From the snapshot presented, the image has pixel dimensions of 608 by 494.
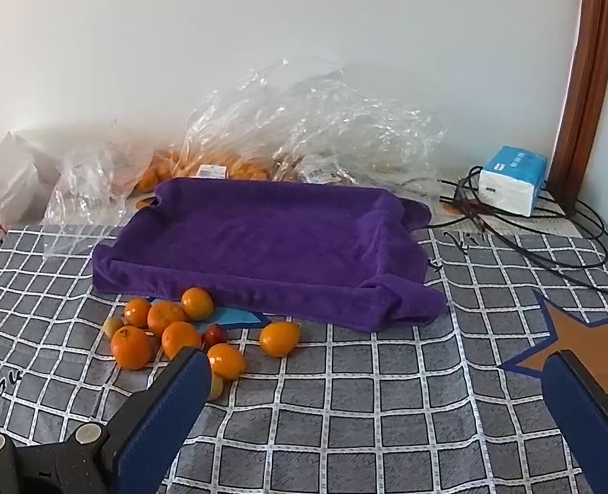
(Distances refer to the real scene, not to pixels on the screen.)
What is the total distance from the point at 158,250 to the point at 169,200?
0.09 meters

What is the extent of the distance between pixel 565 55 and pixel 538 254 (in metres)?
0.39

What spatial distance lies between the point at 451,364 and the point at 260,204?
34.6cm

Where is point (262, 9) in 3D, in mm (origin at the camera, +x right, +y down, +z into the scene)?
(-84, -383, 551)

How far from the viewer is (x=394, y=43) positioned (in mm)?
561

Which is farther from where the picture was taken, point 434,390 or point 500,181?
point 500,181

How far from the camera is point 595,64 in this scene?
0.47m

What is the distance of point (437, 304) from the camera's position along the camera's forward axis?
1.144 ft

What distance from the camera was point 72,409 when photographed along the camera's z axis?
300 millimetres

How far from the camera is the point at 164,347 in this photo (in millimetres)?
339

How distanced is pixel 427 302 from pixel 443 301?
16 millimetres

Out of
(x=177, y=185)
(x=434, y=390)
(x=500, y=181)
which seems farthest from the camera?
(x=177, y=185)

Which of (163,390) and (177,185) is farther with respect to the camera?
(177,185)

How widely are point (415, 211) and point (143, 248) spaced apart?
36.5 cm

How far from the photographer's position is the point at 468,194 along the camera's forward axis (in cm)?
57.9

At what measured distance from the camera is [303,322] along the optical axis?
389 mm

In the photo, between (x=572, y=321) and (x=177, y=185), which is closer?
(x=572, y=321)

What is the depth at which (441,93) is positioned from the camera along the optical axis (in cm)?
59.5

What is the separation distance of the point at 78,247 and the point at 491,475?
56.1 centimetres

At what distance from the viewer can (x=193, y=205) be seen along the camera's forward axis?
56.2cm

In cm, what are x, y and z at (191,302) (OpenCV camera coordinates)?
(-11.6, 5.6, 38.4)

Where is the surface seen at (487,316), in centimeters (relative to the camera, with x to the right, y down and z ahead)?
(18.8, 7.4, 36.6)

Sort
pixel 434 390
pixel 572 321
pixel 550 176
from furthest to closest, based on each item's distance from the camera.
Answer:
pixel 550 176
pixel 572 321
pixel 434 390
